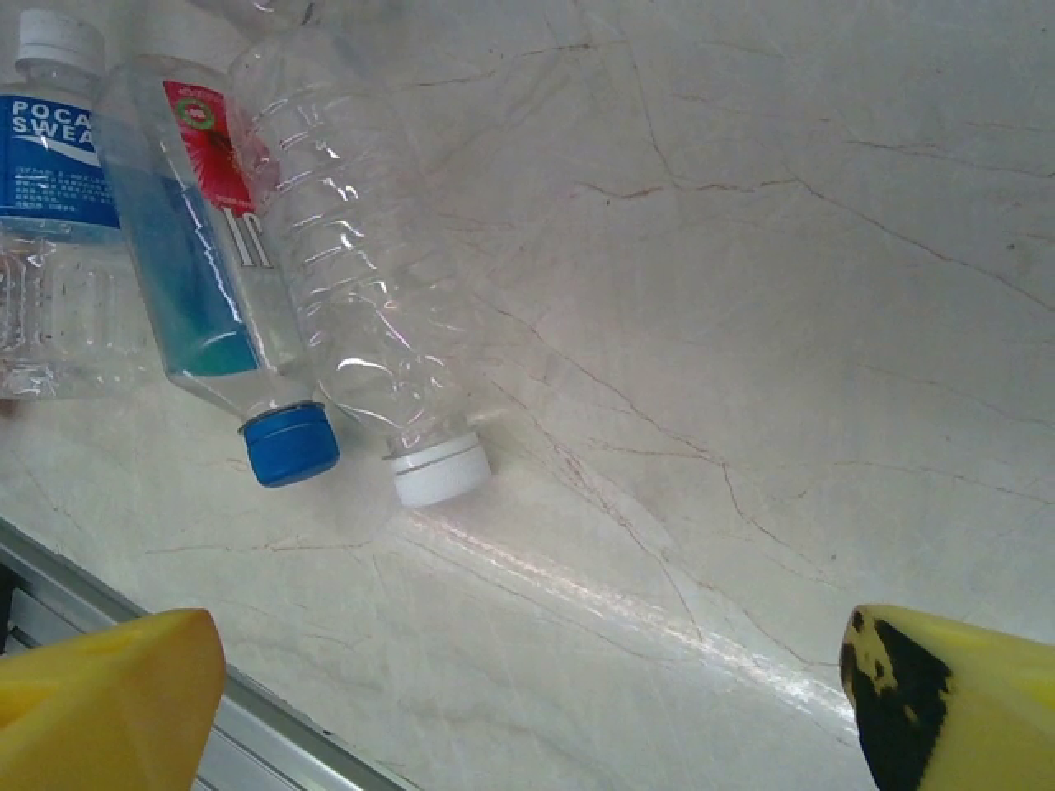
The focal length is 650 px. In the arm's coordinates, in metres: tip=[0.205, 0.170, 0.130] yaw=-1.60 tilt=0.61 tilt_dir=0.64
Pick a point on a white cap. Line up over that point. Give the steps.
White cap: pixel (437, 473)
Spot straight below the gripper: (682, 512)
Error right in the image ≈ -0.071 m
Error up in the image ≈ 0.013 m
Image right, in the arm's axes = (cos(yaw), sin(yaw)) = (cos(-1.60), sin(-1.60)) = (-0.029, -1.000)
Image up, in the arm's axes = (-sin(yaw), cos(yaw)) = (1.000, -0.029)
Move = error right × image right + error up × image up = -0.071 × (-0.029, -1.000) + 0.013 × (1.000, -0.029) = (0.015, 0.071) m
Goal = tip + move = (0.205, 0.170) + (0.015, 0.071) = (0.220, 0.241) m
Distance to move = √(0.015² + 0.071²) = 0.073 m
Already lined up (within 0.02 m)? 0.073 ≥ 0.02, so no
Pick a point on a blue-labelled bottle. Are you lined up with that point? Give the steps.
Blue-labelled bottle: pixel (215, 292)
Spot straight below the gripper: (682, 512)
Error right in the image ≈ -0.147 m
Error up in the image ≈ 0.074 m
Image right, in the arm's axes = (cos(yaw), sin(yaw)) = (cos(-1.60), sin(-1.60)) = (-0.029, -1.000)
Image up, in the arm's axes = (-sin(yaw), cos(yaw)) = (1.000, -0.029)
Move = error right × image right + error up × image up = -0.147 × (-0.029, -1.000) + 0.074 × (1.000, -0.029) = (0.078, 0.145) m
Goal = tip + move = (0.205, 0.170) + (0.078, 0.145) = (0.283, 0.315) m
Distance to move = √(0.078² + 0.145²) = 0.165 m
Lined up (within 0.02 m)? 0.165 ≥ 0.02, so no
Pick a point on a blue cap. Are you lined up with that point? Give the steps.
Blue cap: pixel (290, 440)
Spot straight below the gripper: (682, 512)
Error right in the image ≈ -0.127 m
Error up in the image ≈ 0.023 m
Image right, in the arm's axes = (cos(yaw), sin(yaw)) = (cos(-1.60), sin(-1.60)) = (-0.029, -1.000)
Image up, in the arm's axes = (-sin(yaw), cos(yaw)) = (1.000, -0.029)
Move = error right × image right + error up × image up = -0.127 × (-0.029, -1.000) + 0.023 × (1.000, -0.029) = (0.027, 0.126) m
Goal = tip + move = (0.205, 0.170) + (0.027, 0.126) = (0.232, 0.296) m
Distance to move = √(0.027² + 0.126²) = 0.129 m
Lined up (within 0.02 m)? 0.129 ≥ 0.02, so no
